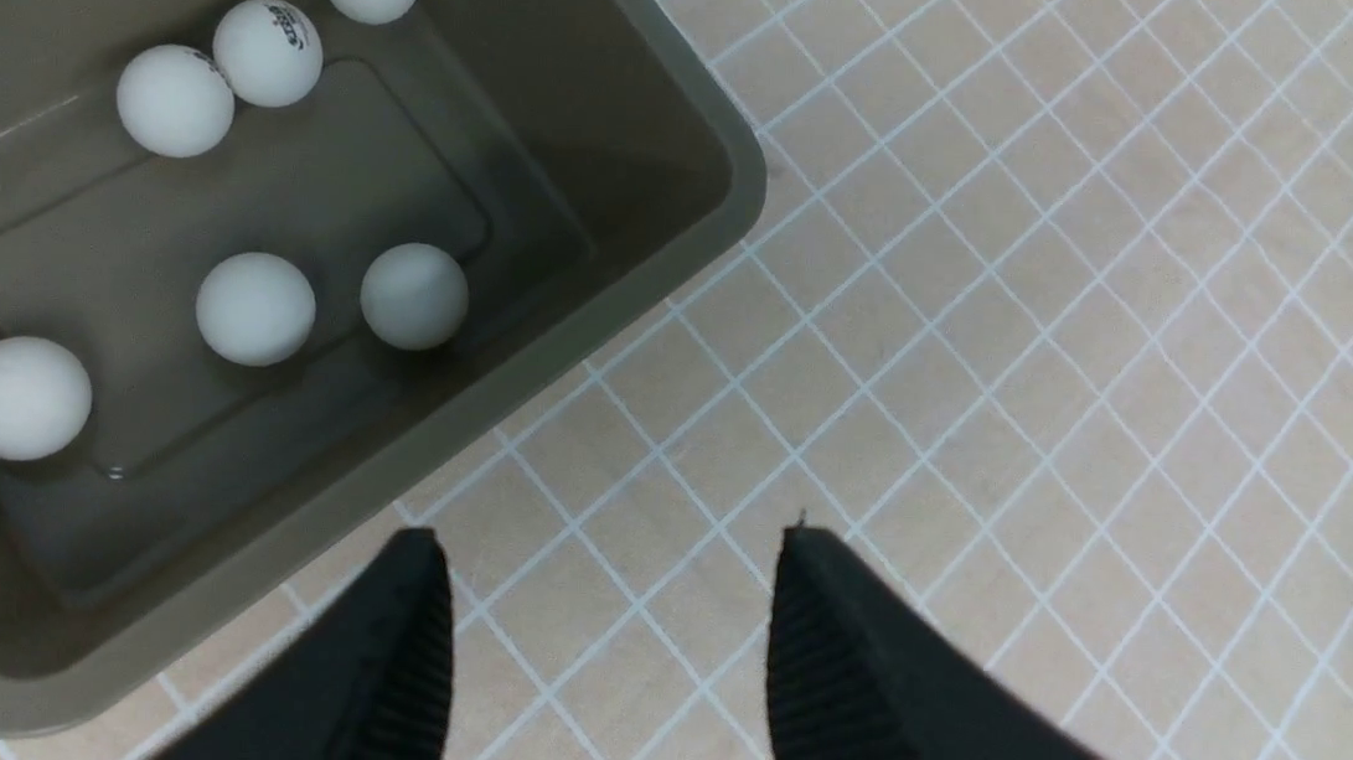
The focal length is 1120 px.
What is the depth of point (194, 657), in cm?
38.0
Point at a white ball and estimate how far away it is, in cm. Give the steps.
Pixel: (21, 396)
Edges: (22, 337), (22, 460)
Apparent size = 460 - 337 = 123 px
Actual size ≈ 4.0 cm
Depth = focal length × actual size / apparent size = 1120 × 4.0 / 123 = 36.4 cm
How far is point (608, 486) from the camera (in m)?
0.44
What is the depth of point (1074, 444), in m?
0.52
